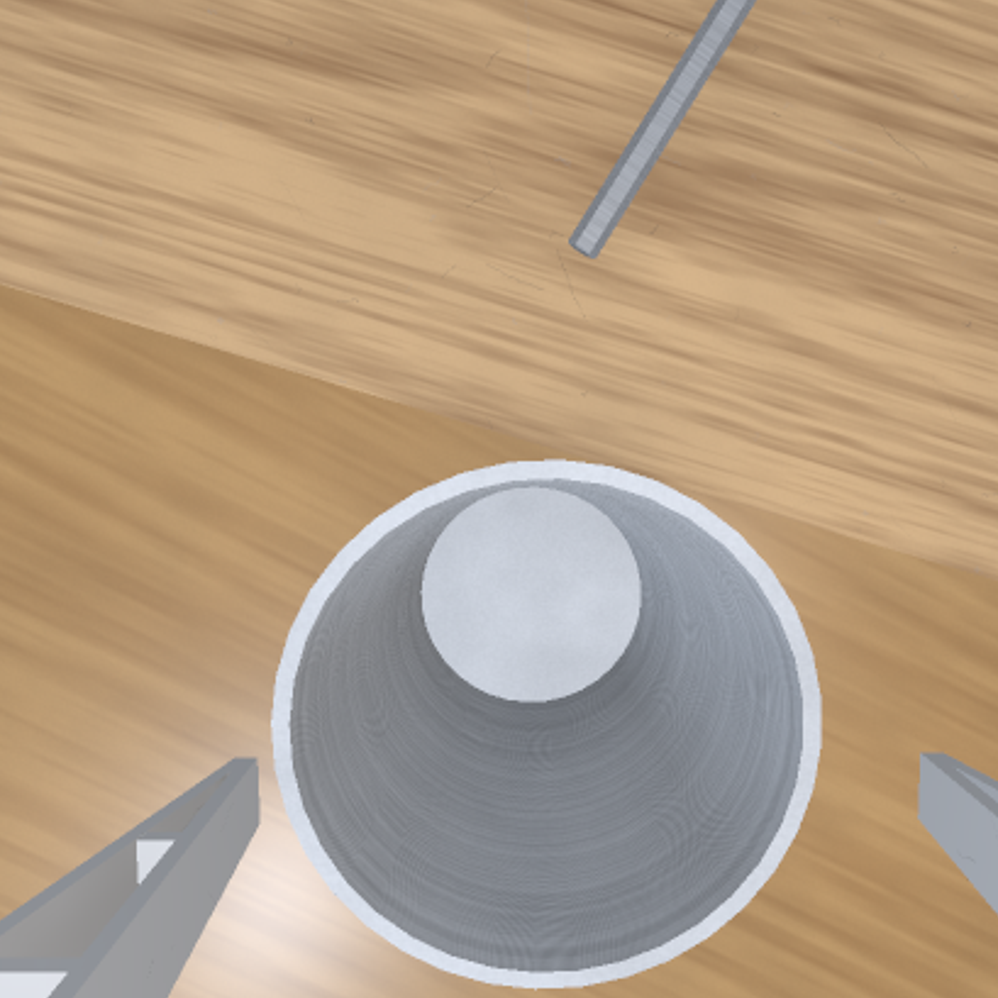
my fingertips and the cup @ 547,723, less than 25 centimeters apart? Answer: yes
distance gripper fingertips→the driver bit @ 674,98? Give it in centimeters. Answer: 16.9 centimeters
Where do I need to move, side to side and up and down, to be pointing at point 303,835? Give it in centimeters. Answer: left: 4.6 centimeters, down: 1.4 centimeters
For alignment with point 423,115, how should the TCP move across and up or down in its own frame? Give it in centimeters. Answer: left: 3.4 centimeters, up: 12.7 centimeters
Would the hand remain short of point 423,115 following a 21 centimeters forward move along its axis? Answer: no
